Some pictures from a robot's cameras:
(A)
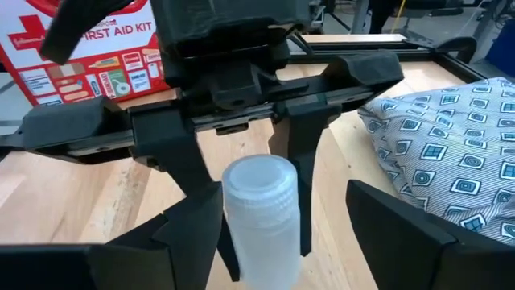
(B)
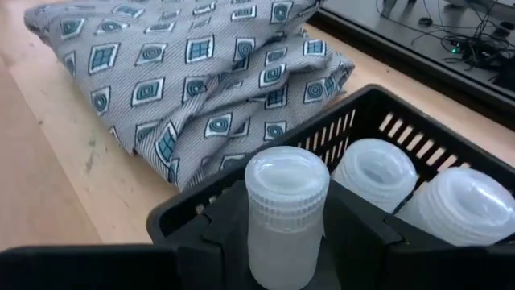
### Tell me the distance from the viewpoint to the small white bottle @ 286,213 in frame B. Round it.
9 cm.

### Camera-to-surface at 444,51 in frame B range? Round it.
It's 201 cm away.

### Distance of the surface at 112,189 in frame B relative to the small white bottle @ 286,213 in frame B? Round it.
Around 13 cm, point to point.

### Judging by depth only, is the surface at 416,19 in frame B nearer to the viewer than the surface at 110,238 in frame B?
Nope.

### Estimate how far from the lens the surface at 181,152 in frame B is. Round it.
Roughly 15 cm.

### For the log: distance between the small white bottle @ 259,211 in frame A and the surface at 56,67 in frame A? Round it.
About 38 cm, straight-line.

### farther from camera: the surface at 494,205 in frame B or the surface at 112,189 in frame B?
The surface at 112,189 in frame B, I'd say.

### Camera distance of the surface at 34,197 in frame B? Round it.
About 16 cm.

